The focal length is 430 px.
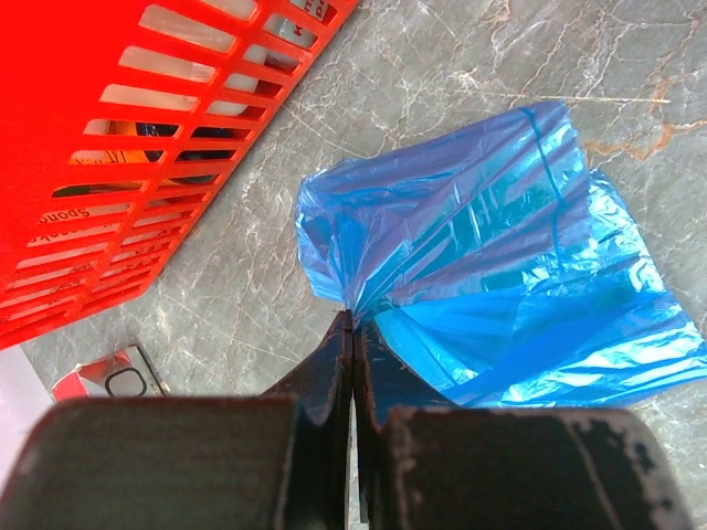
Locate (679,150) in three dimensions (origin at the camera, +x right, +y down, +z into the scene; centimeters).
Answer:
(12.3, -4.5, 16.5)

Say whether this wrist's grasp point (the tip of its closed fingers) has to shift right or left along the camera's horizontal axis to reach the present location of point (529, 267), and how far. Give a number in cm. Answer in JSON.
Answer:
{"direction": "right", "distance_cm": 7.3}

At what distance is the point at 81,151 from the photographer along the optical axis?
0.161 metres

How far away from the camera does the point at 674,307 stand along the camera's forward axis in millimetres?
169

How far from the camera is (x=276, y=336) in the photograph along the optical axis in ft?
0.881

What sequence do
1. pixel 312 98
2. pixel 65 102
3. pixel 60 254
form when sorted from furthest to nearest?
1. pixel 312 98
2. pixel 60 254
3. pixel 65 102

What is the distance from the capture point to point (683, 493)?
0.183 metres

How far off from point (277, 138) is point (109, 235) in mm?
102

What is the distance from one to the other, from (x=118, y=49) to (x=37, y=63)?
23mm

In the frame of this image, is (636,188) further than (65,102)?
Yes

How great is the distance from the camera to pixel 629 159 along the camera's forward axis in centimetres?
17.3

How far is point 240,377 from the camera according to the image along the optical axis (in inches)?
11.35

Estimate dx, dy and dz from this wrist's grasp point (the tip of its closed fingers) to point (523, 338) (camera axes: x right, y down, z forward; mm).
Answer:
(72, 11, 35)

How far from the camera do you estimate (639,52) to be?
0.544 ft

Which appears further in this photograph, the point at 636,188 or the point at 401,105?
the point at 401,105

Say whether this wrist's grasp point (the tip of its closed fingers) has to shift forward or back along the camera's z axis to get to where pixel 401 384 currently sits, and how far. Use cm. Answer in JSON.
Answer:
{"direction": "back", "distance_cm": 6.4}

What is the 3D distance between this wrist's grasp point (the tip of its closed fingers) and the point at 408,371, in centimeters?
5.7

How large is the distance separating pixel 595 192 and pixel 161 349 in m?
0.298

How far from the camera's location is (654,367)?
173 mm

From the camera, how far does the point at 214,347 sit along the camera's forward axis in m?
0.295

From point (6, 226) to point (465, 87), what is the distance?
19.5 cm

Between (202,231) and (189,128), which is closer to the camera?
(189,128)

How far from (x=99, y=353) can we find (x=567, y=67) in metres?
0.384

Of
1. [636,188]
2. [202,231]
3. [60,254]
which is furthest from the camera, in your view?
[202,231]

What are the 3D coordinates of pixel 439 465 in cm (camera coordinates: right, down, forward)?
(0.6, 1.4, 3.0)

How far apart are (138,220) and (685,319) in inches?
10.04

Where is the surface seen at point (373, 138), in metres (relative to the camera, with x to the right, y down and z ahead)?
(0.007, -0.065, 0.220)
